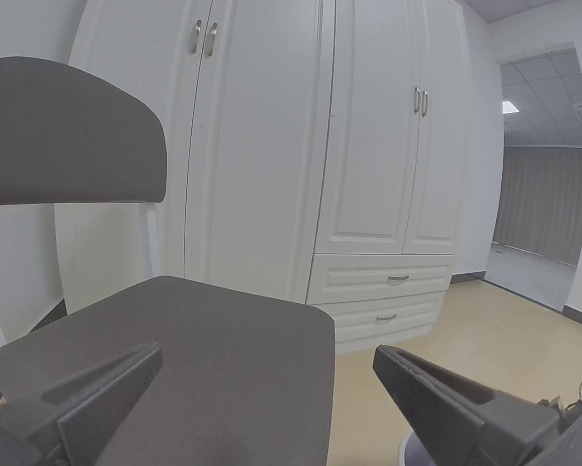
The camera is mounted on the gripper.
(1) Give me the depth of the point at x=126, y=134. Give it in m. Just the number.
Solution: 0.330
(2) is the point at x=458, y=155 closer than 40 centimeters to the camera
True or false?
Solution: false
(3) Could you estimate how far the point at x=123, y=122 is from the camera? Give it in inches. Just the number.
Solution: 12.6
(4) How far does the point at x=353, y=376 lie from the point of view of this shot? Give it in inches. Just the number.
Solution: 31.3
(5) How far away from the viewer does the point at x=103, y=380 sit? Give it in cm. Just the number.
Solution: 5.0
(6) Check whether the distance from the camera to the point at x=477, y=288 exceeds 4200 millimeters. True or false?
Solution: false
